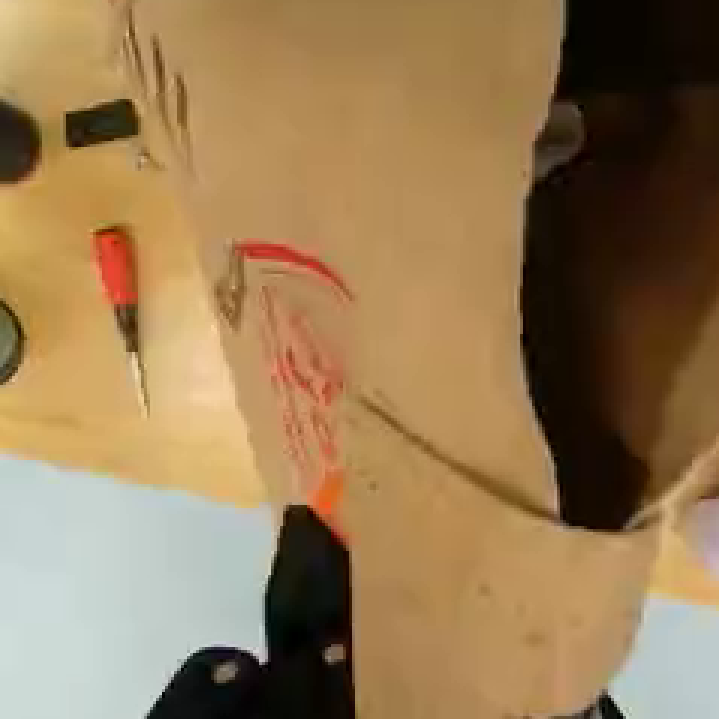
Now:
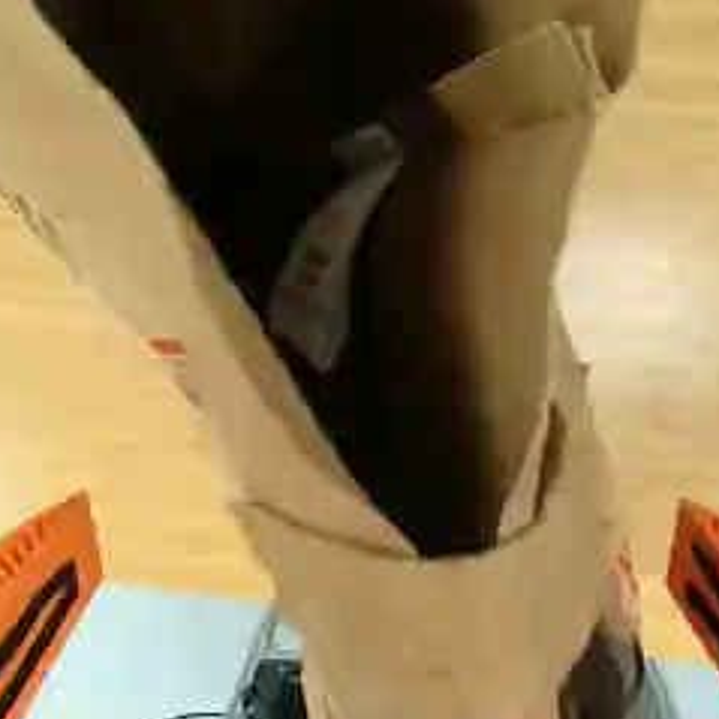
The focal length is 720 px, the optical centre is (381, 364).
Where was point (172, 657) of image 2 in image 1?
hidden
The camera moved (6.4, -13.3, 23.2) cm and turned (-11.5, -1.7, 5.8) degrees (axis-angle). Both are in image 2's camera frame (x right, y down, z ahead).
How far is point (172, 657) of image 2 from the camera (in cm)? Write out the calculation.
Match in image 1: hidden, so can't triangulate
Estimated depth ~ 136.4 cm
